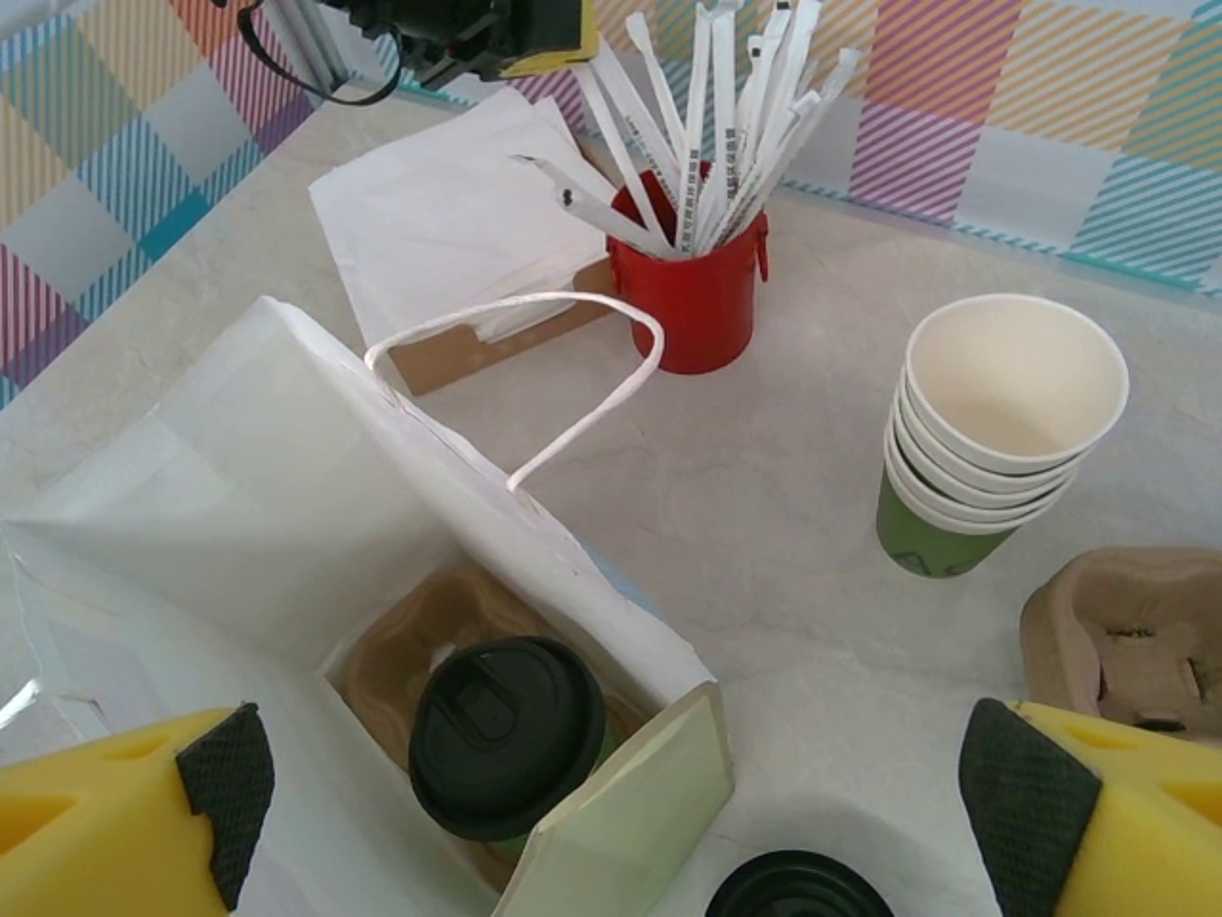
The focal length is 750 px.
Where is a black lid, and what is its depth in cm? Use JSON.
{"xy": [510, 717], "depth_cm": 31.0}
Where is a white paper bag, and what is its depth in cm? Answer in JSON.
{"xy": [214, 558], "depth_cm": 31.4}
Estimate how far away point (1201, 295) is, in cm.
54.2
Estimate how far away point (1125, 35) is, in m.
0.446
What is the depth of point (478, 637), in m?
0.466
